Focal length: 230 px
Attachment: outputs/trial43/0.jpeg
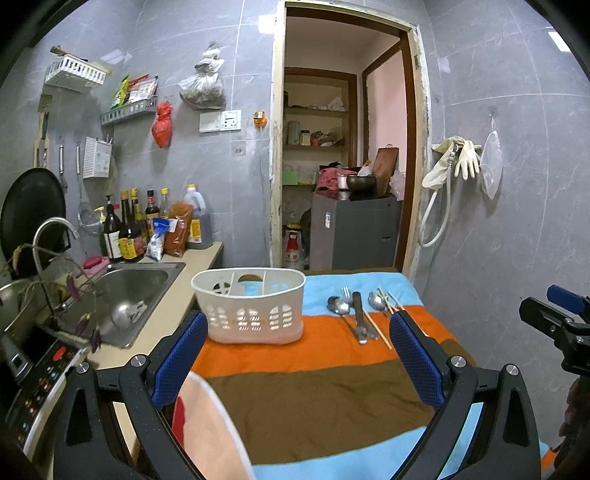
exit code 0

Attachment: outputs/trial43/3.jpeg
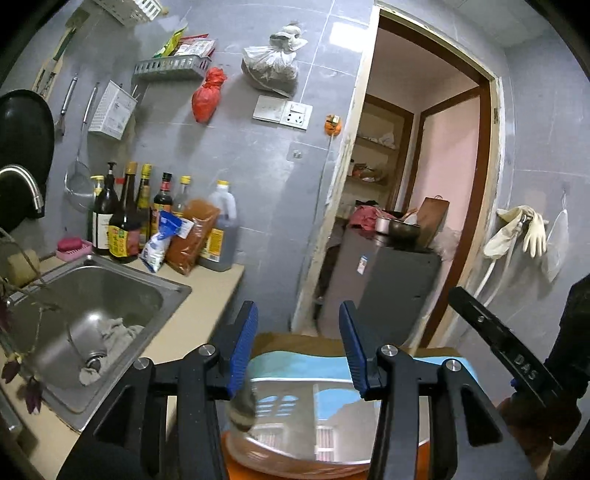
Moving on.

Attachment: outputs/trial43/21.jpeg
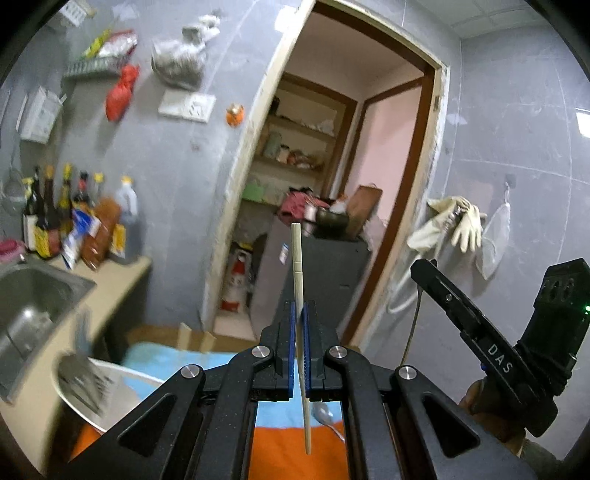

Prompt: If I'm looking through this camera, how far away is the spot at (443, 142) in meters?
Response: The range from the camera to the spot at (443, 142) is 0.78 m.

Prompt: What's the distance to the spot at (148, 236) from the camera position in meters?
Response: Relative to the camera, the spot at (148, 236) sits at a depth of 0.63 m.

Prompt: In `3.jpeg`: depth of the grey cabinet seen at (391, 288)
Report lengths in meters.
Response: The grey cabinet seen at (391, 288) is at a depth of 1.19 m.

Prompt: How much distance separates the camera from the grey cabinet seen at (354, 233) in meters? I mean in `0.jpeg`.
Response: The image puts the grey cabinet seen at (354, 233) at a depth of 1.40 m.

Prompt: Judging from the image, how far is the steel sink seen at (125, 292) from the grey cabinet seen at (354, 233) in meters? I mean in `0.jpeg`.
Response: The segment joining the steel sink seen at (125, 292) and the grey cabinet seen at (354, 233) has a length of 1.28 m.

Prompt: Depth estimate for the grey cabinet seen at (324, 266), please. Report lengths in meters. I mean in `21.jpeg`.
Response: The estimated depth of the grey cabinet seen at (324, 266) from the camera is 1.26 m.

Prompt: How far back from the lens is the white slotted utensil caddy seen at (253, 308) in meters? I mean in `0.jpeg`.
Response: In camera coordinates, the white slotted utensil caddy seen at (253, 308) has a depth of 0.35 m.

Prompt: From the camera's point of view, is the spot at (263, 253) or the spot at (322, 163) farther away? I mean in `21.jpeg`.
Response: Comparing the spot at (322, 163) with the spot at (263, 253), the object at greater depth is the spot at (322, 163).

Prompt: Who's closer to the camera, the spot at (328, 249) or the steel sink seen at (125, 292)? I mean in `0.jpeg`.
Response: In the comparison between the spot at (328, 249) and the steel sink seen at (125, 292), the closer to the camera is the steel sink seen at (125, 292).

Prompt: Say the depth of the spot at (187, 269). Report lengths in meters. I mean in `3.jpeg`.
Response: The camera is separated from the spot at (187, 269) by 0.55 m.

